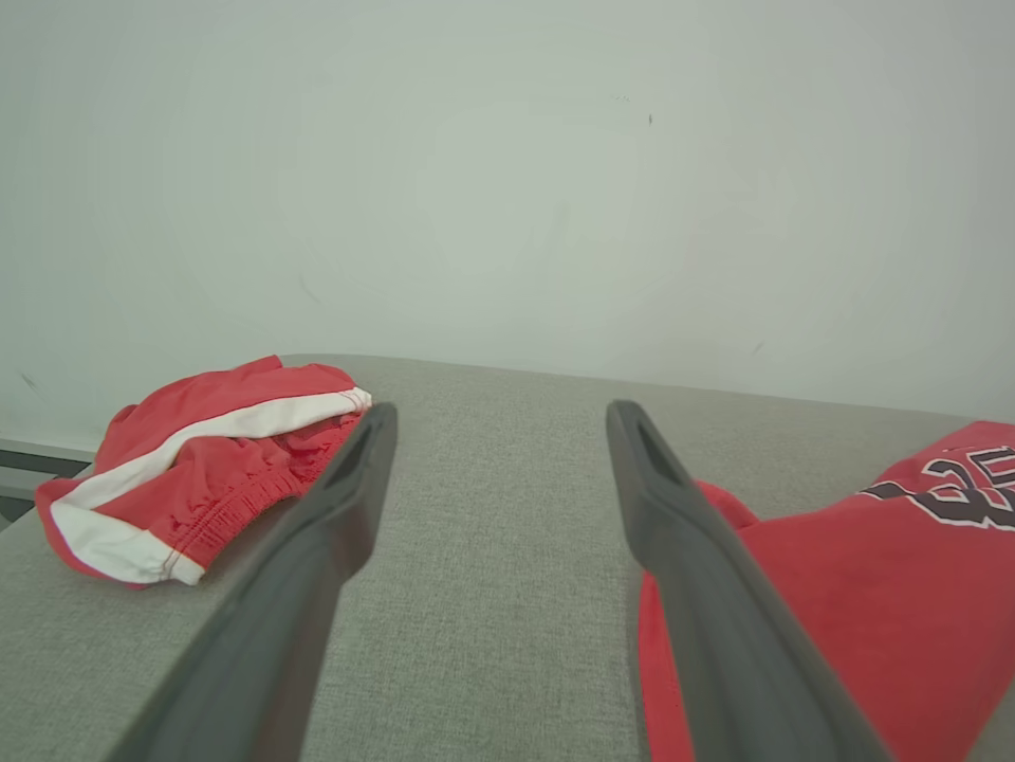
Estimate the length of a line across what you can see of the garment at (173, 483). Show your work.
True size ≈ 21.2 cm
Opposite edges: (73, 567), (317, 364)
Size in the image = sqrt((317 - 73)^2 + (567 - 364)^2) = 317 px
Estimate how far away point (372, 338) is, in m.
0.678
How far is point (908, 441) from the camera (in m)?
0.413
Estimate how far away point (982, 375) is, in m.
0.631
